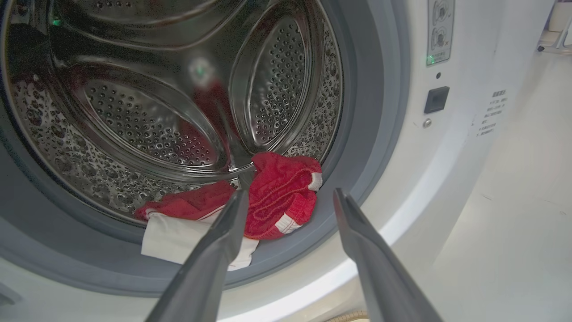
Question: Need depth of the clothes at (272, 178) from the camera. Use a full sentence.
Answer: The image puts the clothes at (272, 178) at a depth of 11.3 in.

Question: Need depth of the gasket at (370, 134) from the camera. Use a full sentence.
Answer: The image puts the gasket at (370, 134) at a depth of 7.9 in.

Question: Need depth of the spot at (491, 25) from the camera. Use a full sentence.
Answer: The image puts the spot at (491, 25) at a depth of 6.0 in.

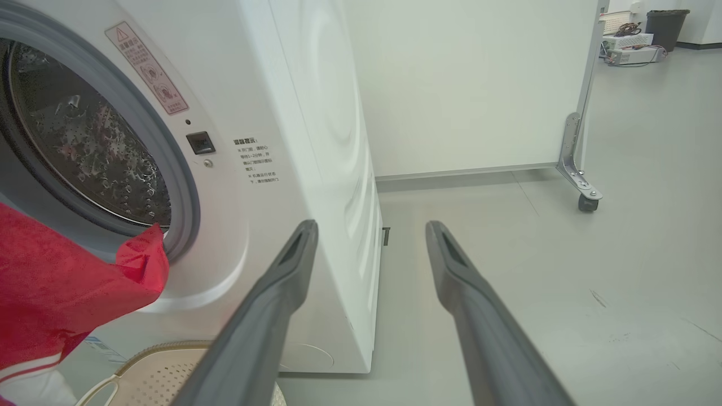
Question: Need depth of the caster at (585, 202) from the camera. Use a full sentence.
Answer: The image puts the caster at (585, 202) at a depth of 29.9 in.

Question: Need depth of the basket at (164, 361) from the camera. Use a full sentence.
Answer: The image puts the basket at (164, 361) at a depth of 19.2 in.

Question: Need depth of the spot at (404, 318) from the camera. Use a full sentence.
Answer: The image puts the spot at (404, 318) at a depth of 24.4 in.

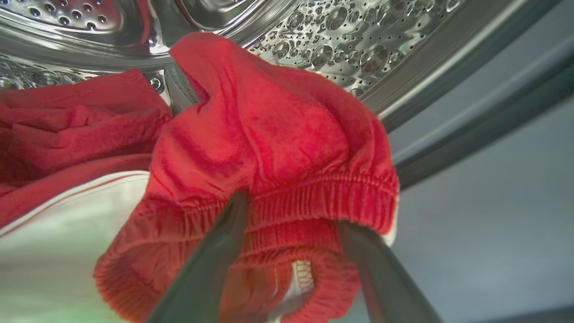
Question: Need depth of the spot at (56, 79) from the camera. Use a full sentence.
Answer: The image puts the spot at (56, 79) at a depth of 8.7 in.

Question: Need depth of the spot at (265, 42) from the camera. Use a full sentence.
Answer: The image puts the spot at (265, 42) at a depth of 10.8 in.

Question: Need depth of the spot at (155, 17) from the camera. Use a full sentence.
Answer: The image puts the spot at (155, 17) at a depth of 9.7 in.

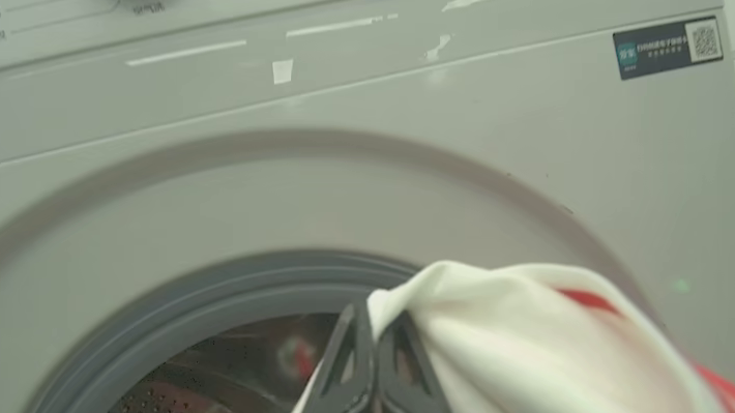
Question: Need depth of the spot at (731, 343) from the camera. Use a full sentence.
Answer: The image puts the spot at (731, 343) at a depth of 11.6 in.

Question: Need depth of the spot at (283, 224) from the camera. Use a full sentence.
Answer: The image puts the spot at (283, 224) at a depth of 9.9 in.

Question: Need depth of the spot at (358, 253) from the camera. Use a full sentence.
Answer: The image puts the spot at (358, 253) at a depth of 10.1 in.

